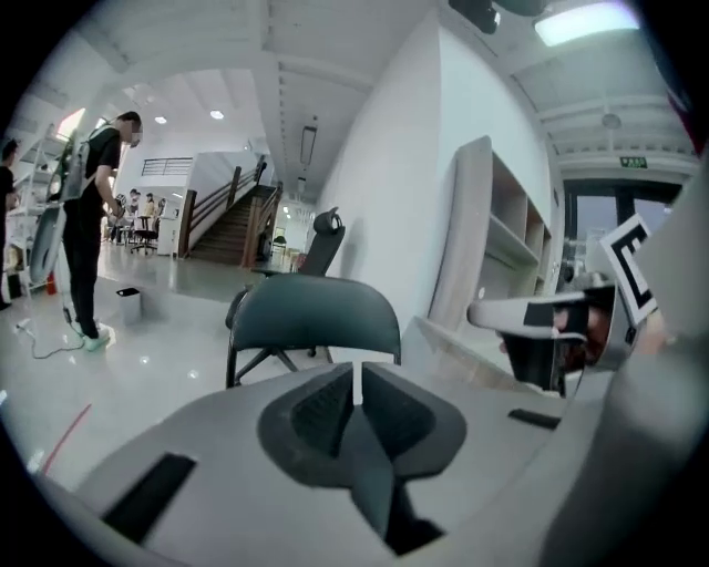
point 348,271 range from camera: 111.4 centimetres
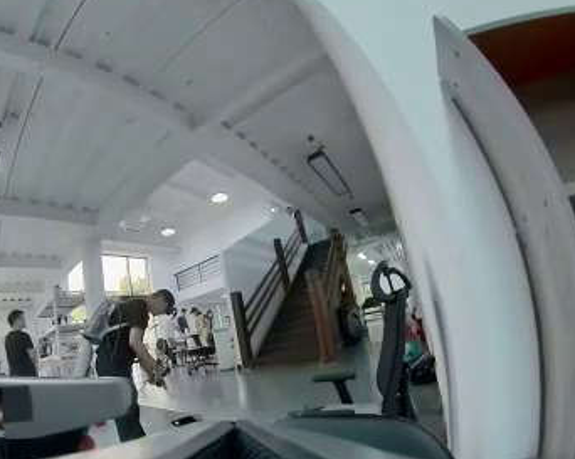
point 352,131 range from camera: 289.6 centimetres
